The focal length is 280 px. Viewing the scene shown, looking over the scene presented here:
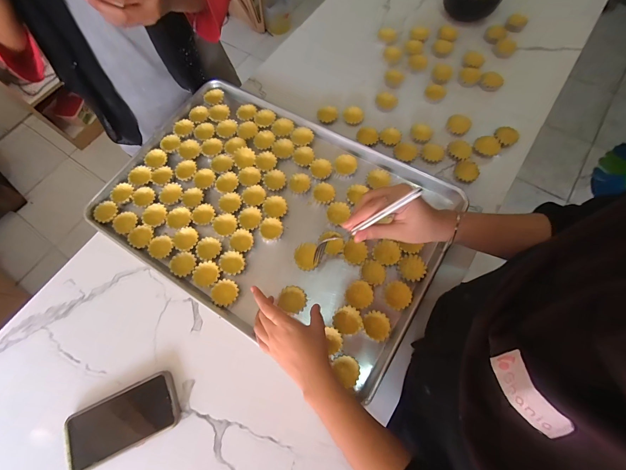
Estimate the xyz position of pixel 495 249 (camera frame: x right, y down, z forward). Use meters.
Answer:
(0.236, 0.018, 0.368)

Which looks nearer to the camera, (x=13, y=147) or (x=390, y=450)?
(x=390, y=450)

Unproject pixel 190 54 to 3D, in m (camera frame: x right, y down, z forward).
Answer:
(-0.258, -0.377, 0.587)

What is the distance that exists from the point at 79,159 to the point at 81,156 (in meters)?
0.02

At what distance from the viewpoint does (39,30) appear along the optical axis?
1.569ft

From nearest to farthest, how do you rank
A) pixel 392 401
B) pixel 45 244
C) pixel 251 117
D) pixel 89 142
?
pixel 392 401, pixel 251 117, pixel 45 244, pixel 89 142

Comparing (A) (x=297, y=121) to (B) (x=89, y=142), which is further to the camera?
(B) (x=89, y=142)

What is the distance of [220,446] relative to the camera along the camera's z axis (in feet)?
1.34

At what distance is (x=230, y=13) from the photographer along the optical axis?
1870mm

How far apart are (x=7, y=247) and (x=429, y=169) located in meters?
1.85

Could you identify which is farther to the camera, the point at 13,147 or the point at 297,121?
the point at 13,147

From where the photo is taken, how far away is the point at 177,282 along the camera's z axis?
47.3 cm

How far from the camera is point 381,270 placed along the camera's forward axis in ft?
1.54

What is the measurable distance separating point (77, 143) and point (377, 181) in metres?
1.82

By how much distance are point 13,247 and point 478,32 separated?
6.514 ft

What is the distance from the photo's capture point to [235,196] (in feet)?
1.74

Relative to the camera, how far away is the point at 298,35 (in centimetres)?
67.7

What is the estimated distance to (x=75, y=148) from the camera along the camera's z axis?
5.185ft

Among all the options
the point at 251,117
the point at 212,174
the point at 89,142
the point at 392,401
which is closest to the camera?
the point at 392,401

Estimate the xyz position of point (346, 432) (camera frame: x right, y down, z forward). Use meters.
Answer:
(0.038, 0.226, 0.323)

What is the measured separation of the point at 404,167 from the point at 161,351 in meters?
0.52

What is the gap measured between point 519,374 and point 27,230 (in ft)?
6.46

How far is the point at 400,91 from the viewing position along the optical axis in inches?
24.15
